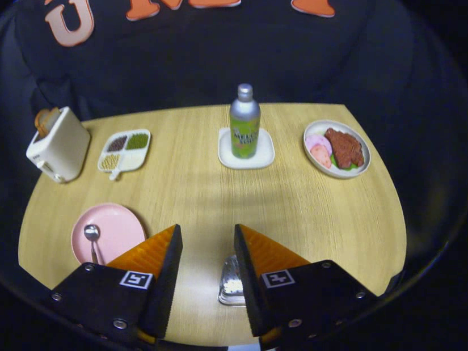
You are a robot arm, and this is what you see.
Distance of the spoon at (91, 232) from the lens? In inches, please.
12.8in
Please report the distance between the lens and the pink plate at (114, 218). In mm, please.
358mm
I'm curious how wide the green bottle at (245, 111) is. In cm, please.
5.6cm
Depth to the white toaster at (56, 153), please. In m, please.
0.380m
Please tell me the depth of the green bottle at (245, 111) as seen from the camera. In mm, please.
325mm
